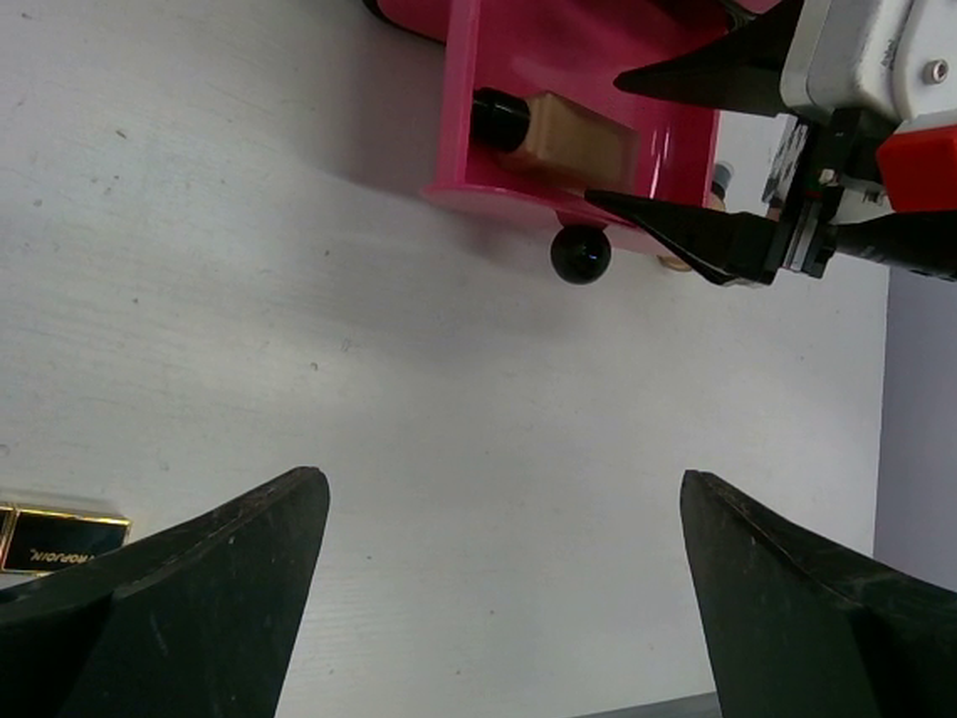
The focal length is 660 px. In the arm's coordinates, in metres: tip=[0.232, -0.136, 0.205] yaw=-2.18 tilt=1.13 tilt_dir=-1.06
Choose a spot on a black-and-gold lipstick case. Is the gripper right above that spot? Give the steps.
Black-and-gold lipstick case: pixel (51, 534)
Going straight down, the gripper lands at: (222, 466)
Error right in the picture ≈ -0.064 m
Error up in the picture ≈ -0.022 m
Picture right, in the arm's axes = (cos(yaw), sin(yaw)) = (cos(-2.18), sin(-2.18)) = (-0.572, -0.820)
Picture up, in the arm's axes = (-sin(yaw), cos(yaw)) = (0.820, -0.572)
Move = error right × picture right + error up × picture up = -0.064 × (-0.572, -0.820) + (-0.022) × (0.820, -0.572) = (0.019, 0.065) m
New position = tip + move = (0.232, -0.136) + (0.019, 0.065) = (0.251, -0.071) m
Distance to move = √(0.019² + 0.065²) = 0.068 m
Lined up (within 0.02 m)? 0.068 ≥ 0.02, so no
